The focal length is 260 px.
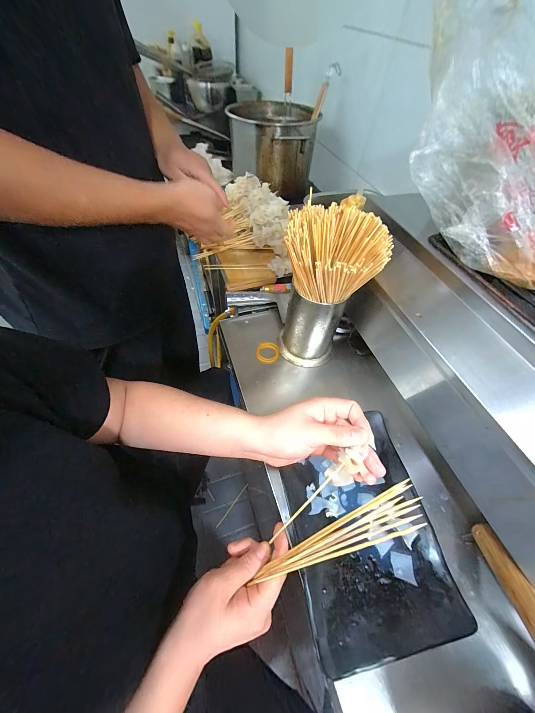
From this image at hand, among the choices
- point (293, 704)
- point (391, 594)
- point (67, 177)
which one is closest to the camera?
point (67, 177)

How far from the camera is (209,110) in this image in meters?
1.364

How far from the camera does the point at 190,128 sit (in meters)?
1.267

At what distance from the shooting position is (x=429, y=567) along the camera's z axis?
0.340 m

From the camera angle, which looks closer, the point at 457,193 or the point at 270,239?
the point at 457,193

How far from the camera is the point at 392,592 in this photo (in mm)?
325

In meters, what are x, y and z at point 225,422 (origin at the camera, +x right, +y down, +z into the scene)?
(-0.050, 0.080, 0.322)

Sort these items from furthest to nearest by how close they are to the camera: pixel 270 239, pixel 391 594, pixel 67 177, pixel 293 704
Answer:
pixel 270 239 → pixel 293 704 → pixel 391 594 → pixel 67 177

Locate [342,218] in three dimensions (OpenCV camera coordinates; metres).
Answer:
(0.106, -0.197, 0.370)

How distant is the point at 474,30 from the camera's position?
0.882ft

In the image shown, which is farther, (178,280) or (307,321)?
(178,280)

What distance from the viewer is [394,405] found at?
1.600 feet

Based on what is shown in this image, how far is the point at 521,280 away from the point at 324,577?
43.8cm

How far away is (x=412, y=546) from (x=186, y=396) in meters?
0.358

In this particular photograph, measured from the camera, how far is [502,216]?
0.291 meters

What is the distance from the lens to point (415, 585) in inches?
12.89

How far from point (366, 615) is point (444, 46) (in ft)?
2.097

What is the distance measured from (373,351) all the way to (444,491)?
256 millimetres

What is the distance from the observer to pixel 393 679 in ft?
1.201

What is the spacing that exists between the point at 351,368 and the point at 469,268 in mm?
268

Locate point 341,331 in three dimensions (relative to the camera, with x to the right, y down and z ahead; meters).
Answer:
(0.158, -0.056, 0.562)

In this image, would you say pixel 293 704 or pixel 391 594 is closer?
pixel 391 594

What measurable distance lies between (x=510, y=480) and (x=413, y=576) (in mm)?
213
